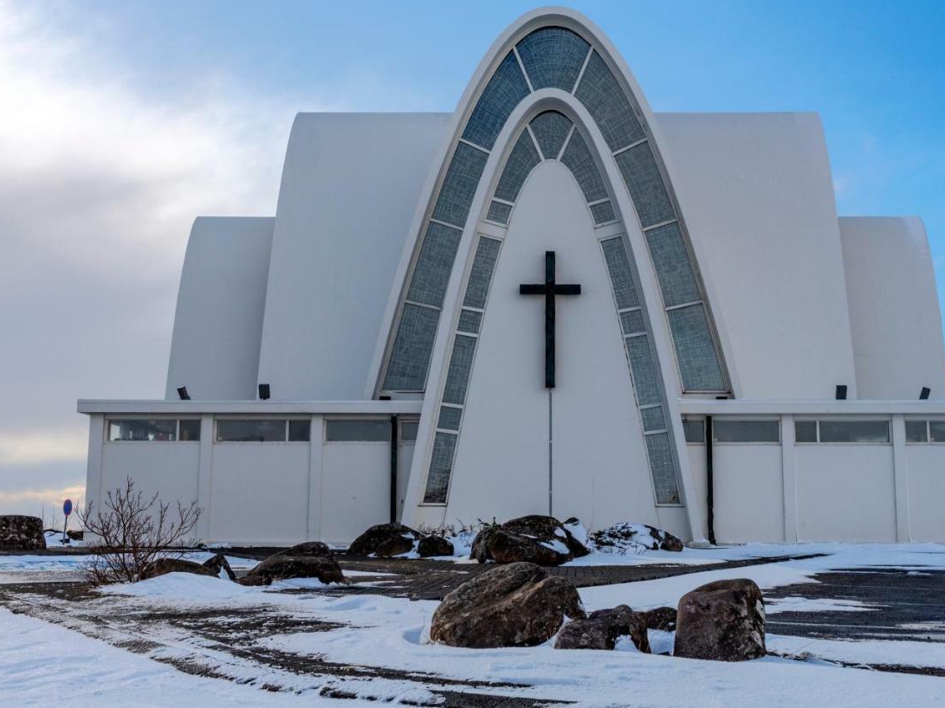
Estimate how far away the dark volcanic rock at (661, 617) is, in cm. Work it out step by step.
Opposite edges: (641, 614), (677, 613)
Real span ≈ 24.2 cm
Apparent span = √((677 - 641)² + (614 - 613)²) = 36 px
Focal length ≈ 1030 px
Depth = focal length · real span / apparent span = 1030 · 24.2 / 36 = 692.4 cm
